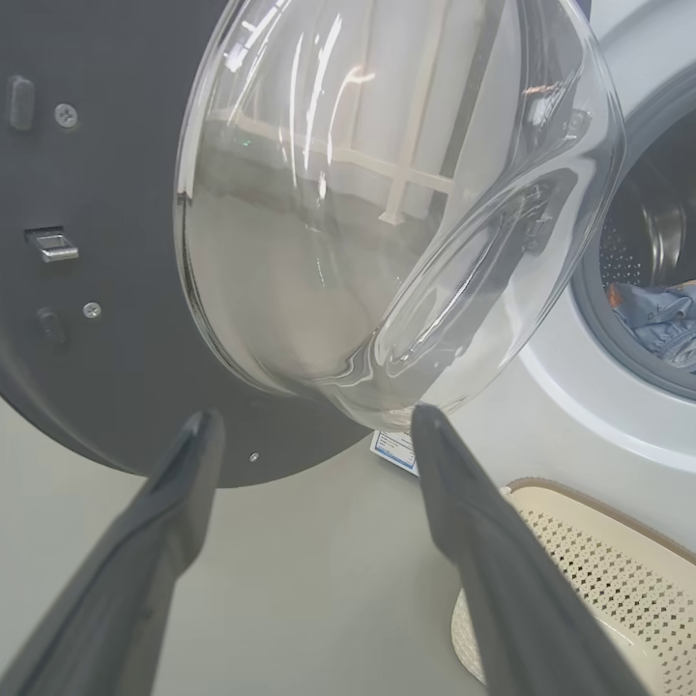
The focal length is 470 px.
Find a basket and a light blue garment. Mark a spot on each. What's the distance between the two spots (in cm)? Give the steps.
Basket: at (672, 610), depth ≈ 53.2 cm
Light blue garment: at (689, 322), depth ≈ 48.7 cm
Difference across the image ≈ 33.3 cm
Depth difference = 53.2 - 48.7 = 4.5 cm
Distance = √(difference across the image² + depth difference²) = √(33.3² + 4.5²) = 33.6 cm
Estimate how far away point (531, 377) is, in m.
0.547
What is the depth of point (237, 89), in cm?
18.6
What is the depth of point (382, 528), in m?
0.635
